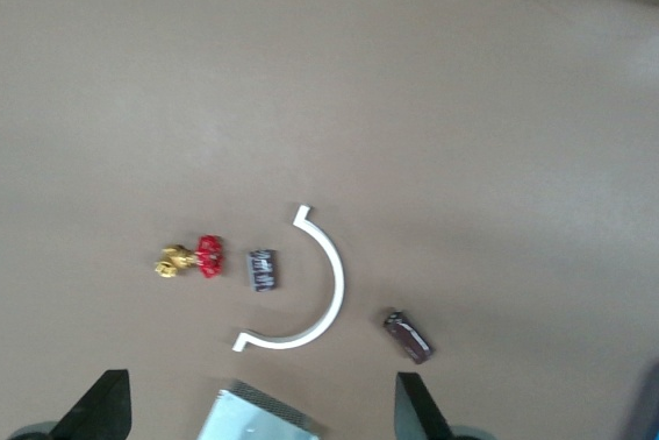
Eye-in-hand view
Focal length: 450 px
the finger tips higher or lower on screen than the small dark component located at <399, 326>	lower
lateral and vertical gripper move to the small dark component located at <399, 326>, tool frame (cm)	right 13.7; down 8.8
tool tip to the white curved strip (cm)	37.3
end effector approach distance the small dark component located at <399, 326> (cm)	36.0
